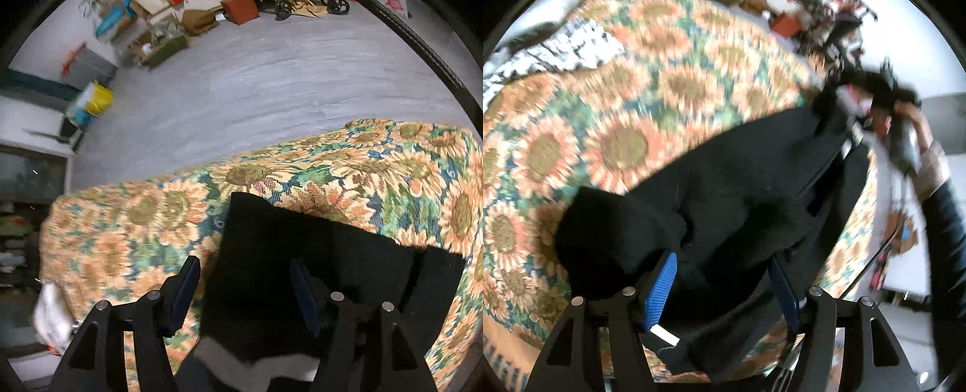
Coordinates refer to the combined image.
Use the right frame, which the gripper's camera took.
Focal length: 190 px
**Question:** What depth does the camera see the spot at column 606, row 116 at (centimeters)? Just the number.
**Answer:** 14.9

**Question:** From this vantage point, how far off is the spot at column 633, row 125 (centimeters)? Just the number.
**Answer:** 16.3

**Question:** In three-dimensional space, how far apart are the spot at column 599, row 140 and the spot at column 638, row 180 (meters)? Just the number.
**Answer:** 0.061

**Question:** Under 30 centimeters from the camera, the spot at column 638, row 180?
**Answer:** Yes

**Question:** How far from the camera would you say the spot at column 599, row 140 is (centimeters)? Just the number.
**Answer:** 14.7

